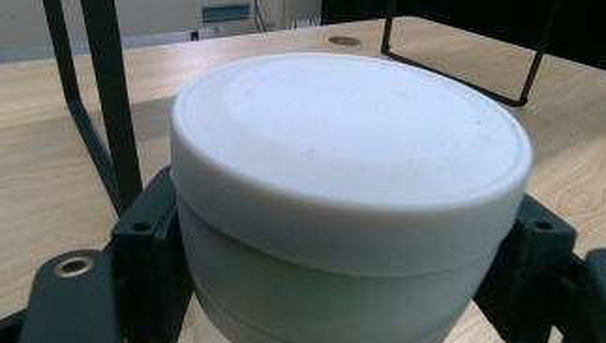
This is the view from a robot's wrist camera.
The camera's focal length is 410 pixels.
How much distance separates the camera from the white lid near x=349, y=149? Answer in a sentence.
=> Measured from the camera, the white lid near x=349, y=149 is 6.1 centimeters away.
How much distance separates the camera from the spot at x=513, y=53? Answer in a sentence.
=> Measured from the camera, the spot at x=513, y=53 is 64.0 centimeters away.
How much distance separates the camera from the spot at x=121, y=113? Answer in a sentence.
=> Measured from the camera, the spot at x=121, y=113 is 16.8 centimeters away.
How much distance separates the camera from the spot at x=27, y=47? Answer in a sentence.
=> Measured from the camera, the spot at x=27, y=47 is 123.8 centimeters away.
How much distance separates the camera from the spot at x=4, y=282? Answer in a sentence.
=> Measured from the camera, the spot at x=4, y=282 is 17.5 centimeters away.
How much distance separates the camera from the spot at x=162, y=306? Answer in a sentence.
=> Measured from the camera, the spot at x=162, y=306 is 7.2 centimeters away.
